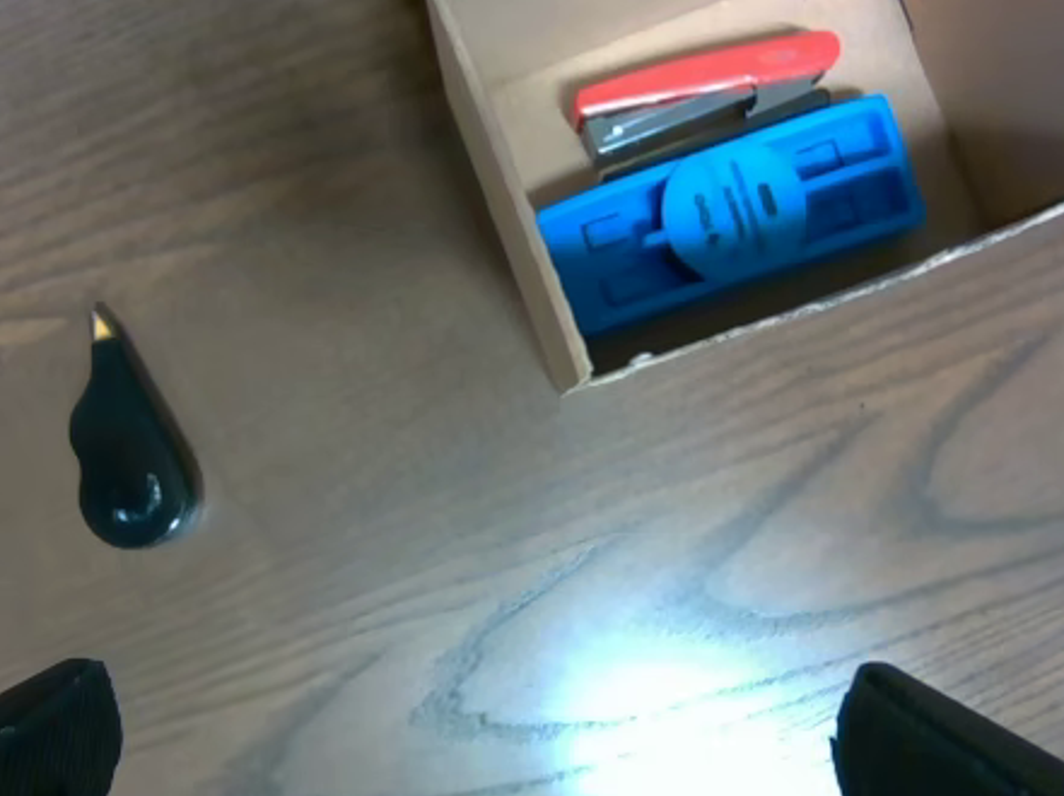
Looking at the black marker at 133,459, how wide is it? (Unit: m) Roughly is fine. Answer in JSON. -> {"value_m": 0.04}
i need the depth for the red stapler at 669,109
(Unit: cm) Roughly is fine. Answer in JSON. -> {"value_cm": 30}
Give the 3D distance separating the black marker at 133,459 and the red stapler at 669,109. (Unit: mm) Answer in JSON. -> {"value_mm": 251}
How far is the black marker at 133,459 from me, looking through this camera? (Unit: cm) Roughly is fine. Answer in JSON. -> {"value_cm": 31}
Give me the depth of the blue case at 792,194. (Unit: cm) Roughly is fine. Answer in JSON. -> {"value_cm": 29}
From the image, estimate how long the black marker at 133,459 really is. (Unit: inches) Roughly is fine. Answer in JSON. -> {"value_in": 4}
